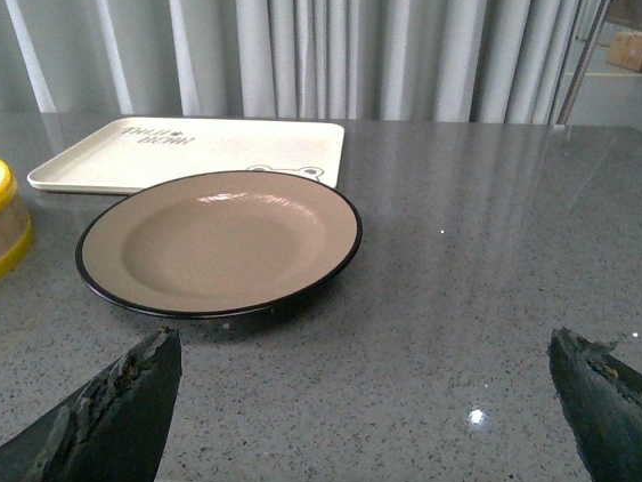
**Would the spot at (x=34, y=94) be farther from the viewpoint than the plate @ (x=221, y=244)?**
Yep

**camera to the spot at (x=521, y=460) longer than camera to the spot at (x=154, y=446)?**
Yep

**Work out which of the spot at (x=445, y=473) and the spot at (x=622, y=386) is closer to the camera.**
spot at (x=622, y=386)

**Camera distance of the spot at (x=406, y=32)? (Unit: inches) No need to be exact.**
29

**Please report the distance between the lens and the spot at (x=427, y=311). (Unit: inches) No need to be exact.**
14

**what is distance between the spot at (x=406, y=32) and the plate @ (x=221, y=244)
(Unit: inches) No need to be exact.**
20

